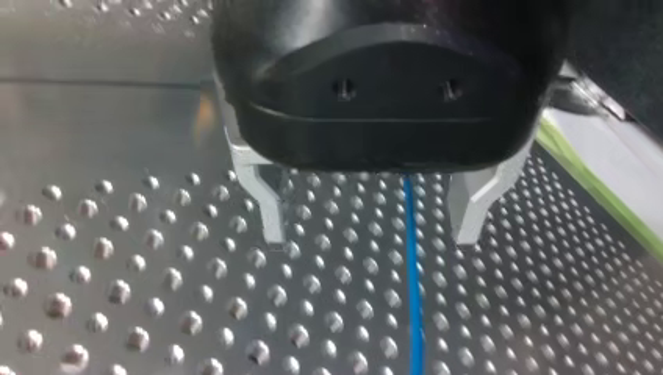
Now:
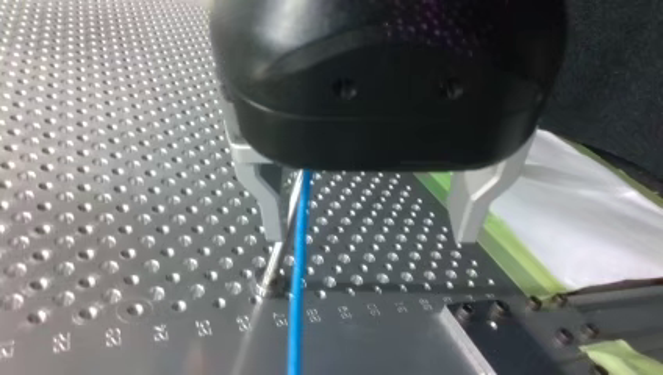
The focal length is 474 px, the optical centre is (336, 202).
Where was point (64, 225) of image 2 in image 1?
out of view
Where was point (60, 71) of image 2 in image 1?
out of view
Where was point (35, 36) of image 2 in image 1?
out of view
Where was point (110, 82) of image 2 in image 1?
out of view
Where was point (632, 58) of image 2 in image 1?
out of view
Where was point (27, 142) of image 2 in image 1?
out of view
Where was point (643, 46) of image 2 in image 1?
out of view
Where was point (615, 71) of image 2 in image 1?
out of view
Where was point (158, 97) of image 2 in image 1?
out of view
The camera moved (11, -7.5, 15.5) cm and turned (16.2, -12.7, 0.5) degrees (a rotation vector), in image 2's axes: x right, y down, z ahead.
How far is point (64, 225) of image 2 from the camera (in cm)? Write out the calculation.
In image 1: out of view, so can't triangulate
Depth ≈ 25.7 cm
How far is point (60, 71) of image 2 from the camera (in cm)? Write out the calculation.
In image 1: out of view, so can't triangulate
Depth ≈ 40.3 cm
